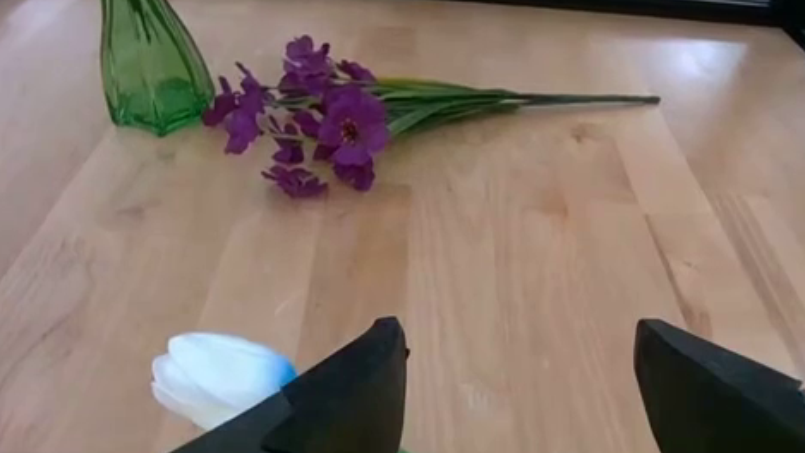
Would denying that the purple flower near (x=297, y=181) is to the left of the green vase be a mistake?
no
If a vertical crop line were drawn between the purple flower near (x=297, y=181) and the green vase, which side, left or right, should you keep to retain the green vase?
left
